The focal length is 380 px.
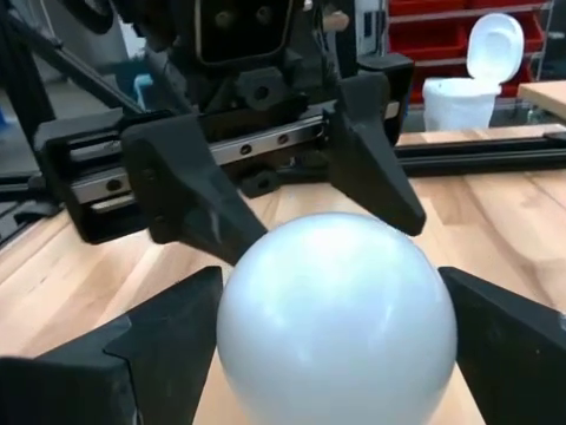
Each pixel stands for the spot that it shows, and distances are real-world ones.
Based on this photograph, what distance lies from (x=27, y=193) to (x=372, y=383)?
23.95 inches

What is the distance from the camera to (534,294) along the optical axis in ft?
0.904

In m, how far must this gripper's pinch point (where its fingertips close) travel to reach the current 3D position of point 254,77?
0.103

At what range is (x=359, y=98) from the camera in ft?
0.599

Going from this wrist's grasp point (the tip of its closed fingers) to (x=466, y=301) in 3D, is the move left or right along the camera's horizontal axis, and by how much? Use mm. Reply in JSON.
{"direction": "right", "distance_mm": 29}

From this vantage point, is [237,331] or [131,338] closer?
[131,338]

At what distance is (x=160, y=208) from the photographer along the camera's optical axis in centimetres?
15.8

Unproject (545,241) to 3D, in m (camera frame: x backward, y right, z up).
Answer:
(-0.328, 0.231, -0.025)

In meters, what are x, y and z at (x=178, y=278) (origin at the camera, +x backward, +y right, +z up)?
(-0.348, -0.094, -0.059)

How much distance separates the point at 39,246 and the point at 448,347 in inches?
18.29

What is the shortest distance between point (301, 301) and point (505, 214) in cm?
36.2

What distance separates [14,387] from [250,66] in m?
0.158

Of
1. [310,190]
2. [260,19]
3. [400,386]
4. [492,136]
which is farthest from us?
[492,136]

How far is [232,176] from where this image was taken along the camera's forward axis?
0.174 m

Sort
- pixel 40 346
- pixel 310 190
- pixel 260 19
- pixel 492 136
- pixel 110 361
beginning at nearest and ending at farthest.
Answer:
pixel 110 361, pixel 260 19, pixel 40 346, pixel 310 190, pixel 492 136

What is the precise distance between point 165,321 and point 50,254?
0.411 m

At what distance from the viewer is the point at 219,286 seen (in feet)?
0.339

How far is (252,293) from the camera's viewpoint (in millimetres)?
89

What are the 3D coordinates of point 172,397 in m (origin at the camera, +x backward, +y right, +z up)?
(-0.074, -0.021, -0.036)

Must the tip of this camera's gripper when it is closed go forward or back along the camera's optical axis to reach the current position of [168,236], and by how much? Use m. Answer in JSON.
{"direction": "forward", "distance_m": 0.058}

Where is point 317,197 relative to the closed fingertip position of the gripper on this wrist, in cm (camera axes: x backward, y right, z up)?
(-34.1, 2.8, 3.6)

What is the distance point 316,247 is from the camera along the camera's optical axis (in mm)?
92

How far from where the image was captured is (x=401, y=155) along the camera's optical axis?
1.614 ft

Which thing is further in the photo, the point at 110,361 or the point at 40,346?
the point at 40,346

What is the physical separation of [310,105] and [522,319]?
0.470 ft

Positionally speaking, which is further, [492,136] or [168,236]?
[492,136]

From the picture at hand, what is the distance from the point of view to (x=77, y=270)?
37.8 centimetres
